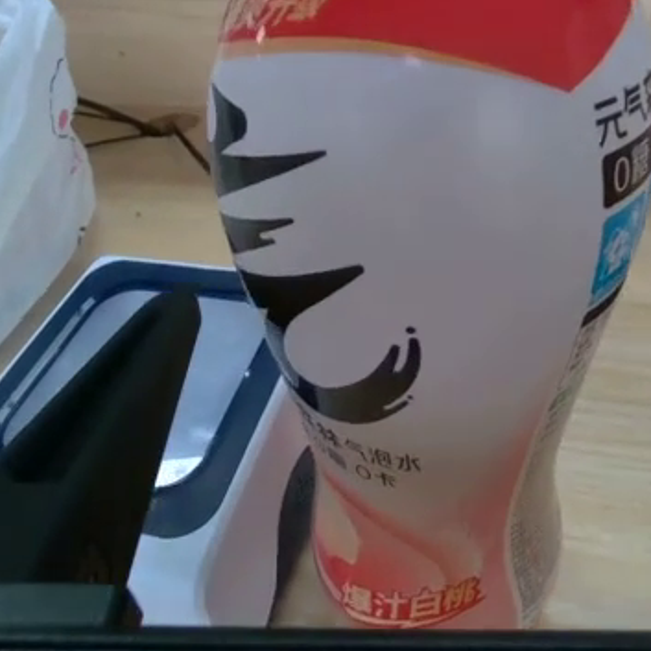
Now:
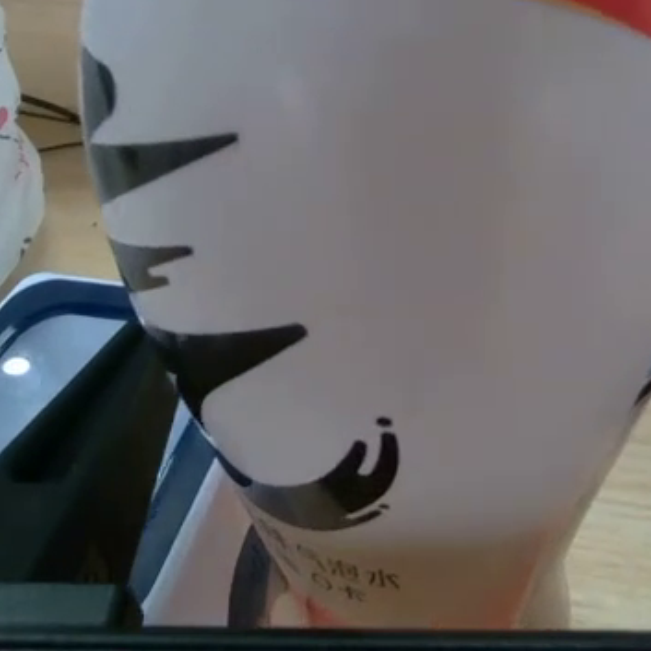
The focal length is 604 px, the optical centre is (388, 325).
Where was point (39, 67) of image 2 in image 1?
[83, 67]
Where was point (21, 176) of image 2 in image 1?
[76, 170]
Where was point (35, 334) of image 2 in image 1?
[111, 306]
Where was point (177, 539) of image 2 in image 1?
[240, 465]
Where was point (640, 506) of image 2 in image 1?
[634, 458]
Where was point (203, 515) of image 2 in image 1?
[260, 447]
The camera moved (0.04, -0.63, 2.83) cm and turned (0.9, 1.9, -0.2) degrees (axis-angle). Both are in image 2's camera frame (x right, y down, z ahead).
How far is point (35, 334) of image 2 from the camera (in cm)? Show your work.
Match in image 1: (111, 306)
Lens distortion: small
Corrected for the turn = (111, 306) rotated by (-0.9, -1.9, 0.2) degrees = (87, 314)
Disparity in x = 87 - 35 = 52 px
Pixels from centre = 87 - 388 = -301 px
Depth = (focal length * move right - pixels from centre * move ahead) / disparity = (604 * 0.04 - (-301) * 2.83) / 52 = (24.16 - (-851.83)) / 52 = 875.99 / 52 = 16.8 cm
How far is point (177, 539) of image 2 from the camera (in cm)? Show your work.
Match in image 1: (240, 465)
Lens distortion: small
Corrected for the turn = (240, 465) rotated by (-0.9, -1.9, 0.2) degrees = (217, 476)
Disparity in y = 476 - 539 = -63 px
Pixels from centre = 476 - 325 = 151 px
Depth = (focal length * move down - pixels from centre * move ahead) / disparity = (604 * (-0.63) - 151 * 2.83) / (-63) = (-380.52 - 427.33) / (-63) = -807.85 / (-63) = 12.8 cm
